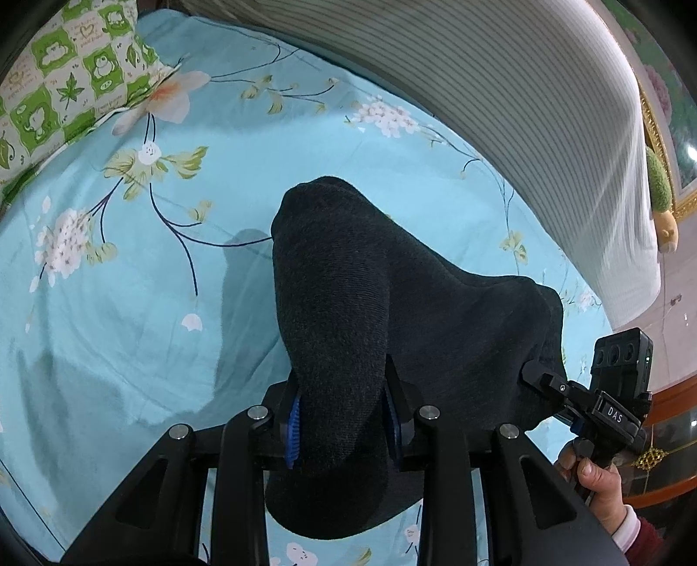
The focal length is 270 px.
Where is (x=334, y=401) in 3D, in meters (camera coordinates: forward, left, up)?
(0.088, 0.003, -0.038)

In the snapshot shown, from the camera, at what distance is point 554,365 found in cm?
17.6

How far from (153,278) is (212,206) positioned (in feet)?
0.203

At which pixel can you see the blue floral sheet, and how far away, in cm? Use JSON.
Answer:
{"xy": [131, 305], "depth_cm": 11.9}

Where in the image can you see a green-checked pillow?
(65, 74)

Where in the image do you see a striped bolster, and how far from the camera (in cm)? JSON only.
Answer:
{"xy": [501, 87], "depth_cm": 21.9}

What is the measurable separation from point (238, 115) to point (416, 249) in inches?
7.37

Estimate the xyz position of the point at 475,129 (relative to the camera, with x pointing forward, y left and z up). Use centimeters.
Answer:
(28.7, -18.2, 22.2)

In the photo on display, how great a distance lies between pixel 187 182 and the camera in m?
0.152

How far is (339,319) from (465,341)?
0.096 metres

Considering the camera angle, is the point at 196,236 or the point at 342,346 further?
the point at 196,236

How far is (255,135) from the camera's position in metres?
0.185

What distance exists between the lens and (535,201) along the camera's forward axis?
0.351m

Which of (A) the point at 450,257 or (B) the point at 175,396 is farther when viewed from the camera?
(A) the point at 450,257

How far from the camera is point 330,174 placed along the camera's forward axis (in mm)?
207

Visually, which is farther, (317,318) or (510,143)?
(510,143)

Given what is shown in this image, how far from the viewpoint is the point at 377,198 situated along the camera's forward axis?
0.221 metres

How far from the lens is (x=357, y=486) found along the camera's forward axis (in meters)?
0.087

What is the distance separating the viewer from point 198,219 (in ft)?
0.498

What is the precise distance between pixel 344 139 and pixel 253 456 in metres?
0.248
